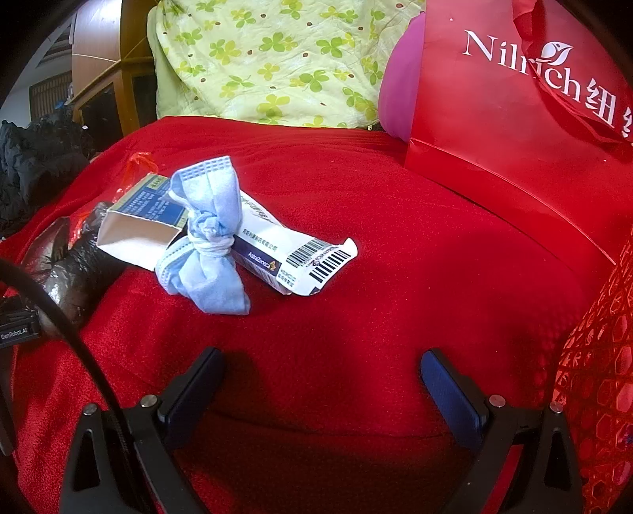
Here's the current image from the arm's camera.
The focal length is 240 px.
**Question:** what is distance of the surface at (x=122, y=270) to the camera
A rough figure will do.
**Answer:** 14 cm

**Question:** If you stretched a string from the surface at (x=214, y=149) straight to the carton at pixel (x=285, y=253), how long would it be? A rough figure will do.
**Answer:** 44 cm

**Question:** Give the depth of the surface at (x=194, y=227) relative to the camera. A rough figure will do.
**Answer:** 11 cm

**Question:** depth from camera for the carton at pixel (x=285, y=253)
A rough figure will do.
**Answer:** 11 cm

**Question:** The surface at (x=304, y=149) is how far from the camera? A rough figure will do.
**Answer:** 33 cm

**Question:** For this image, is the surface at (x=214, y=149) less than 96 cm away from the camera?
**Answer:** yep

